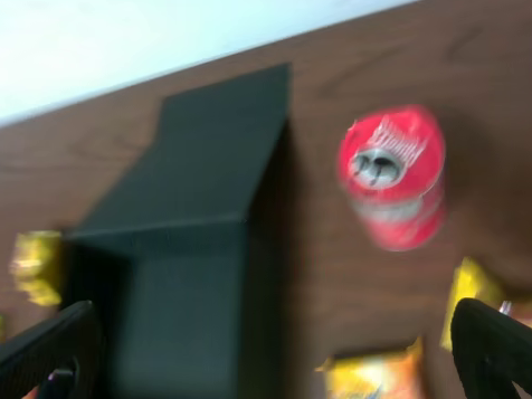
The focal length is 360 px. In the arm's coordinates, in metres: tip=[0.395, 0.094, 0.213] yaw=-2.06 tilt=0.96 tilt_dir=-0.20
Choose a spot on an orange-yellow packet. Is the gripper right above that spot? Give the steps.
Orange-yellow packet: at (379, 376)
Where the gripper would land: (377, 364)
Offset right in the image ≈ 0.001 m
Offset up in the image ≈ -0.008 m
Image right, in the arm's axes = (cos(yaw), sin(yaw)) = (cos(-2.06), sin(-2.06)) = (-0.470, -0.883)
Image up, in the arm's axes = (-sin(yaw), cos(yaw)) = (0.883, -0.470)
Move = offset right × image right + offset up × image up = 0.001 × (-0.470, -0.883) + (-0.008) × (0.883, -0.470) = (-0.008, 0.003) m
New position = tip + move = (0.395, 0.094) + (-0.008, 0.003) = (0.387, 0.097) m
Distance to move = √((-0.008)² + 0.003²) = 0.009 m
Lined up (within 0.02 m)? 0.009 < 0.02, so yes
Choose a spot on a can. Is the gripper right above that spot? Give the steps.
Can: at (391, 152)
Where the gripper would land: (377, 364)
Offset right in the image ≈ 0.035 m
Offset up in the image ≈ 0.121 m
Image right, in the arm's axes = (cos(yaw), sin(yaw)) = (cos(-2.06), sin(-2.06)) = (-0.470, -0.883)
Image up, in the arm's axes = (-sin(yaw), cos(yaw)) = (0.883, -0.470)
Move = offset right × image right + offset up × image up = 0.035 × (-0.470, -0.883) + 0.121 × (0.883, -0.470) = (0.090, -0.088) m
New position = tip + move = (0.395, 0.094) + (0.090, -0.088) = (0.485, 0.006) m
Distance to move = √(0.090² + (-0.088)²) = 0.126 m
Lined up (within 0.02 m)? 0.126 ≥ 0.02, so no
